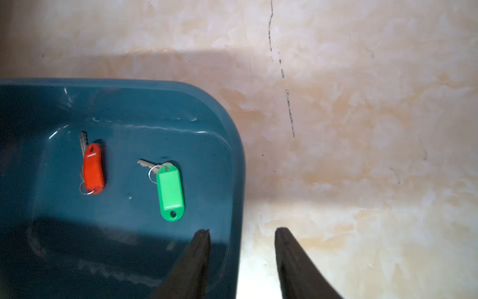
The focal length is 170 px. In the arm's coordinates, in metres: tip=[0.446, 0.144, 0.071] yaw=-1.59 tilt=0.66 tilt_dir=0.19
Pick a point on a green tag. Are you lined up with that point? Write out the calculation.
Green tag: at (170, 190)
Going straight down, the gripper lands at: (241, 242)
Gap right in the image ≈ -0.074 m
Gap up in the image ≈ 0.023 m
Image right, in the arm's axes = (cos(yaw), sin(yaw)) = (cos(-1.59), sin(-1.59)) = (-0.019, -1.000)
Image up, in the arm's axes = (-sin(yaw), cos(yaw)) = (1.000, -0.019)
Move = gap right × image right + gap up × image up = -0.074 × (-0.019, -1.000) + 0.023 × (1.000, -0.019) = (0.024, 0.074) m
Goal = tip + move = (0.446, 0.144) + (0.024, 0.074) = (0.470, 0.218) m
Length of the move = √(0.024² + 0.074²) = 0.078 m
Lined up (within 0.02 m)? 0.078 ≥ 0.02, so no
